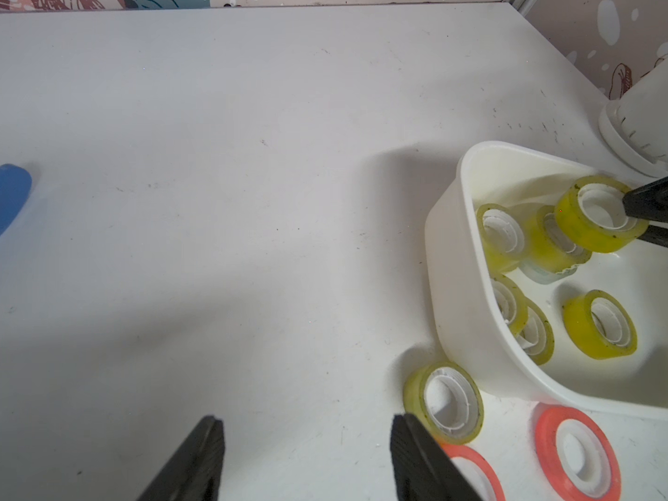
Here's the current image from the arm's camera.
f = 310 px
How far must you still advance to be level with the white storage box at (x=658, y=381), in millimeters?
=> Ignoring sideways offset, the white storage box at (x=658, y=381) is ahead of the fingertips along the gripper's pointing direction by 116 mm.
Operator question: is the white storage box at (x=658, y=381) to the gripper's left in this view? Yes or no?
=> No
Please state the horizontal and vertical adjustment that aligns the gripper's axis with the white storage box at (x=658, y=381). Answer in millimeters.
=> In the gripper's frame, pointing the fingers straight at the white storage box at (x=658, y=381) calls for a shift of 279 mm right and 114 mm down.
